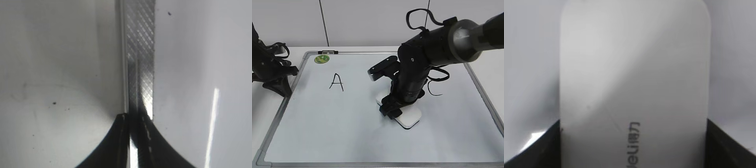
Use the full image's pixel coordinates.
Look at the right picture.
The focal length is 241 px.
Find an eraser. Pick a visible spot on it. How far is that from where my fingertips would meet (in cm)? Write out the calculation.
Where the fingertips would meet: pixel (632, 133), depth ≈ 12.1 cm
Eraser: pixel (633, 87), depth ≈ 10.3 cm
Ahead = object depth - fingertip depth = 10.3 - 12.1 = -1.8 cm
Right of the fingertips ≈ 0.1 cm
Down from the fingertips ≈ -2.4 cm
Straight-line distance = √(ahead² + right² + down²) = √((-1.8)² + 0.1² + (-2.4)²) = 3.0 cm
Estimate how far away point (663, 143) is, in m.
0.10
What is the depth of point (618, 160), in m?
0.10
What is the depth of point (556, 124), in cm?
10.8
